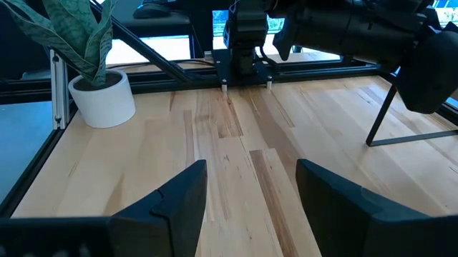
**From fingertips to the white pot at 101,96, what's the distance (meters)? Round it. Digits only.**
0.38

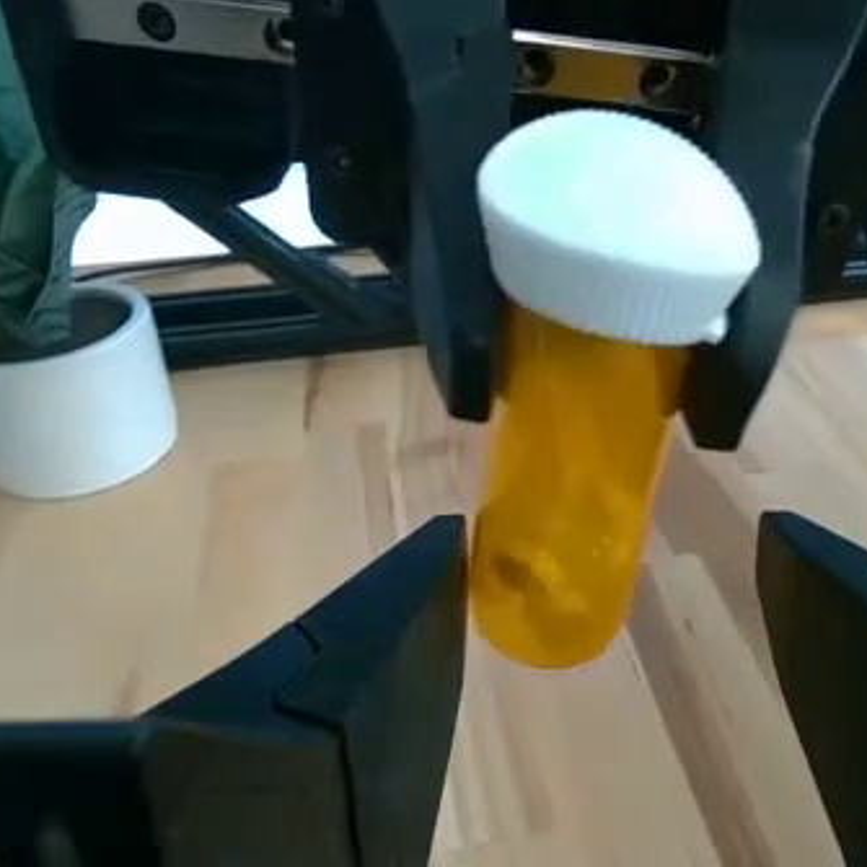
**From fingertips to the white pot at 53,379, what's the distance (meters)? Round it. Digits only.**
0.37

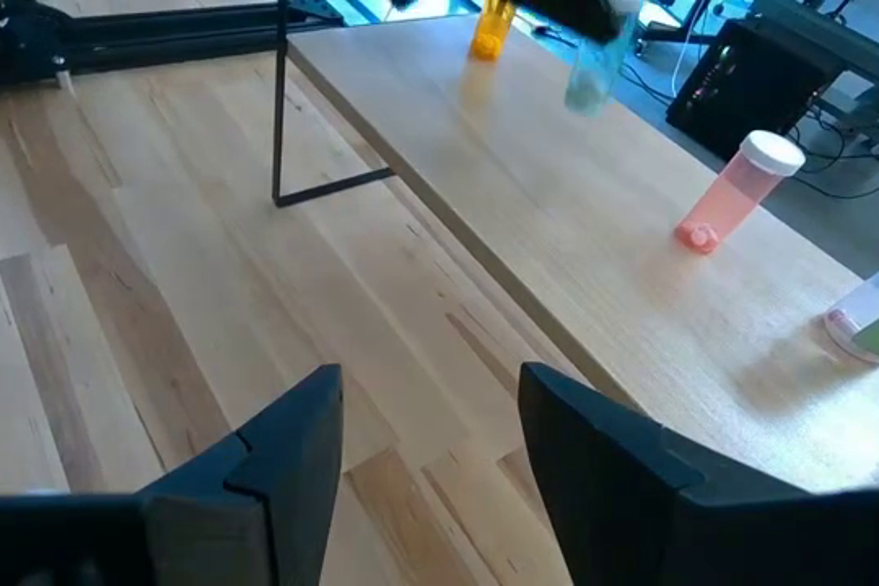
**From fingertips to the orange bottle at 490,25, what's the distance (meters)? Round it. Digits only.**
0.34

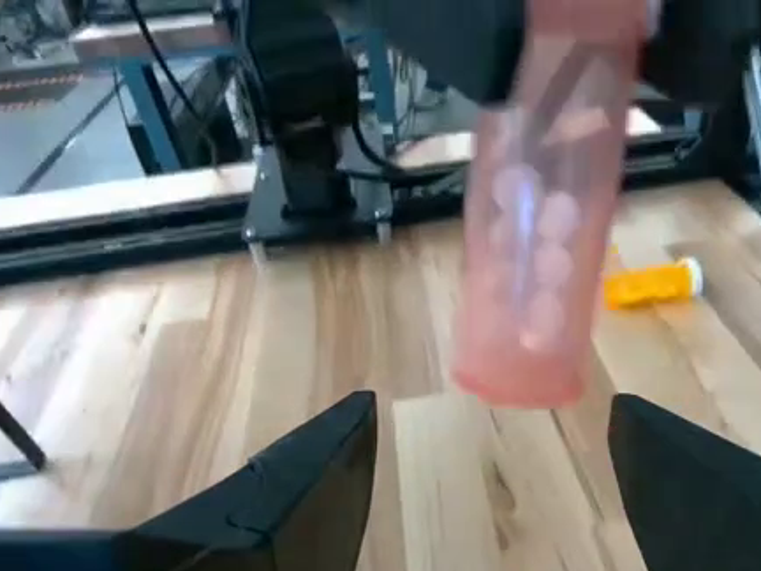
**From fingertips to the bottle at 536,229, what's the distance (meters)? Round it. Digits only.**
0.04

